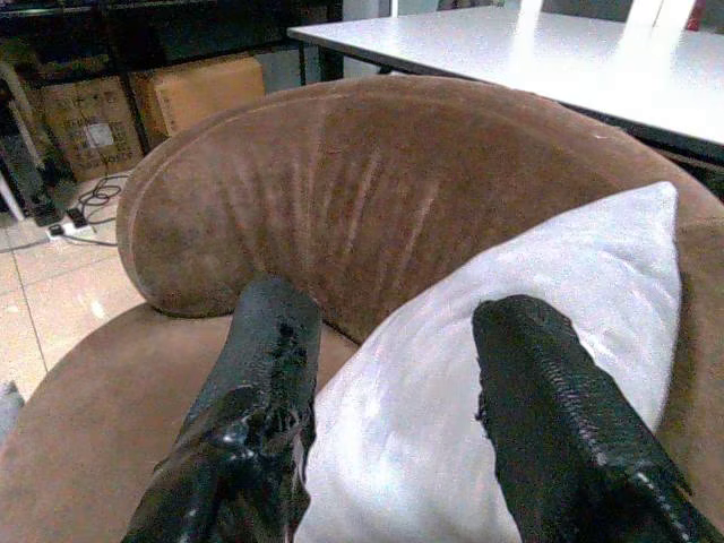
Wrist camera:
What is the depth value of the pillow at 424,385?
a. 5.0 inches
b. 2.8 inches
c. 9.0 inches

c. 9.0 inches

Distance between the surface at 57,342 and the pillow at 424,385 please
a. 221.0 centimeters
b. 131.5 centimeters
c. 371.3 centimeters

b. 131.5 centimeters

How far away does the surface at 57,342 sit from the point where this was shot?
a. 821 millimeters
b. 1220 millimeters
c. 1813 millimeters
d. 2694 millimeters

b. 1220 millimeters

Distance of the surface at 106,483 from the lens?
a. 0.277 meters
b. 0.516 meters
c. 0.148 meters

b. 0.516 meters

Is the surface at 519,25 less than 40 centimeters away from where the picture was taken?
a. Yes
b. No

b. No

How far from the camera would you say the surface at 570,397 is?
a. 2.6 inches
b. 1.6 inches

a. 2.6 inches

